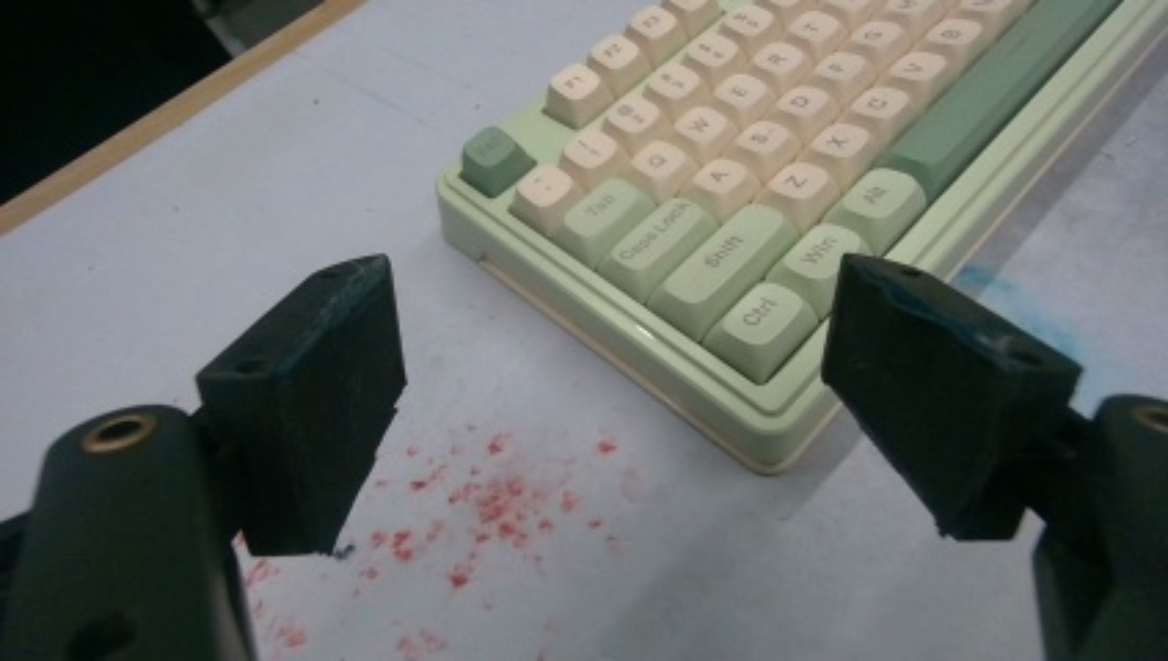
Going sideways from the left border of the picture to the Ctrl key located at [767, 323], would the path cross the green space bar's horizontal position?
no

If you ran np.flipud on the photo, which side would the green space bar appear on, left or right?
right

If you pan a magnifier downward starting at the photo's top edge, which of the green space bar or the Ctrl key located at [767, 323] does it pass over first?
the green space bar

